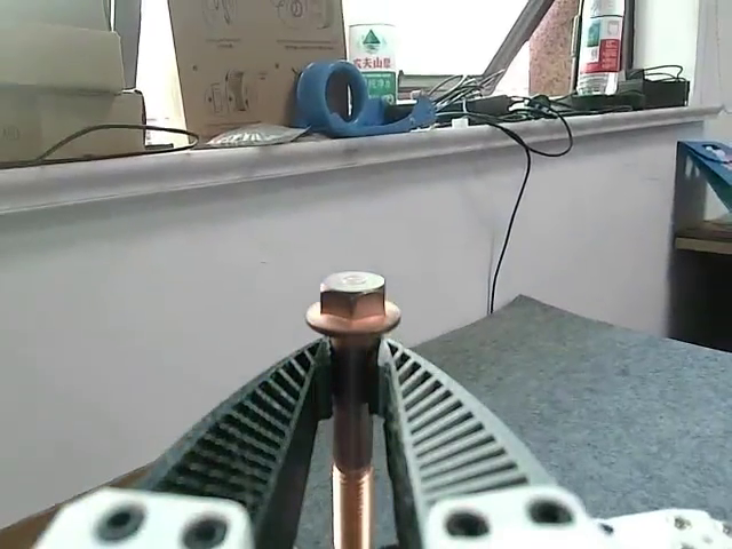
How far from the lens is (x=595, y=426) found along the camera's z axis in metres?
0.460

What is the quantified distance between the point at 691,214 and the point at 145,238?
1099 millimetres

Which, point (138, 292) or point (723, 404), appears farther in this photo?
point (723, 404)

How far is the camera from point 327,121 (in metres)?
0.502

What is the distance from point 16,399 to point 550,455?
16.46 inches

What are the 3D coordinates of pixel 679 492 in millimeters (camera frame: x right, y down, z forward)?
(227, 158, 371)

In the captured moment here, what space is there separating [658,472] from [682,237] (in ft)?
2.739

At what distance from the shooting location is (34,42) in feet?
1.120

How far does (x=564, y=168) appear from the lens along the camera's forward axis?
777 millimetres

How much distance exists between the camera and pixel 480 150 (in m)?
0.654

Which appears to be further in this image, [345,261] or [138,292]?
[345,261]

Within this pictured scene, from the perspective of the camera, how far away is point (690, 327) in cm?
118.3

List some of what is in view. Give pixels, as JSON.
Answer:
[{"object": "copper-coloured bolt", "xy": [353, 303]}]

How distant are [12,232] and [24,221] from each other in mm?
11

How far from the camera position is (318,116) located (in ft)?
1.650

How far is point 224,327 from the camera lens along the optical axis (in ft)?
1.570

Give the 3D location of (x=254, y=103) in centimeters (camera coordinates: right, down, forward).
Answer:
(-10.7, -16.4, 49.7)
